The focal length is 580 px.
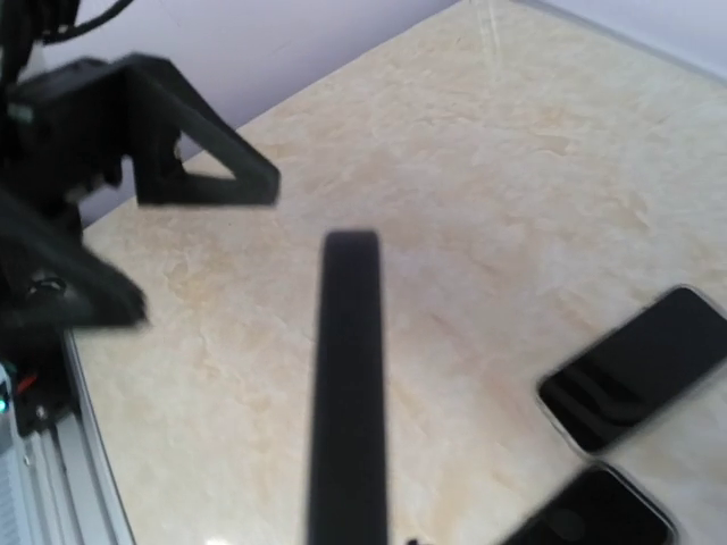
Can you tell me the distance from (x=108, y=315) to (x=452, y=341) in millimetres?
329

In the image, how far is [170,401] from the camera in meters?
0.48

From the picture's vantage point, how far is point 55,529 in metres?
0.43

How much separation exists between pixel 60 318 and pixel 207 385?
33.9 centimetres

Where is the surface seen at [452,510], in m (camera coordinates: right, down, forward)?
(0.062, 0.156, 0.363)

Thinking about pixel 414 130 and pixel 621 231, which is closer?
pixel 621 231

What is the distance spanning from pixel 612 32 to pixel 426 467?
1.858ft

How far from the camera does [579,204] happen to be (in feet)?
1.62

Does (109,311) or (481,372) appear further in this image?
(481,372)

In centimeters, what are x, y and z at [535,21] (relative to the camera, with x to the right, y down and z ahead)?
(23.3, -33.0, 70.6)

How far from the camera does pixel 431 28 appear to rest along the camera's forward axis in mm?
763

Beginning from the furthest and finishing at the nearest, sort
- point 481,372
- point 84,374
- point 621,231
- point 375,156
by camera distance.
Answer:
point 375,156 → point 84,374 → point 621,231 → point 481,372

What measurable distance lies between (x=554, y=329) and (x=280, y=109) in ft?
1.55

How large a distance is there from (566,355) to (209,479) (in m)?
0.29

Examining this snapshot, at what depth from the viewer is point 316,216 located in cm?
58.1

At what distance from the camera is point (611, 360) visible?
0.39 m

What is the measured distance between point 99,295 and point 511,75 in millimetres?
601

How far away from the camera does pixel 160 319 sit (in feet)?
1.81

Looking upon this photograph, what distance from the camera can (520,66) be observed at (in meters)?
0.65

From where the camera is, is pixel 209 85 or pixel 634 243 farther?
pixel 209 85

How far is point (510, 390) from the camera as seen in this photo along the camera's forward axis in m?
0.41

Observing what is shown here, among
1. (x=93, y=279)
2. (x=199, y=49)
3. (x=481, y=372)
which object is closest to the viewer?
(x=93, y=279)

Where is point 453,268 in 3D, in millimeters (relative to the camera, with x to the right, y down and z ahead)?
(82, -4, 491)
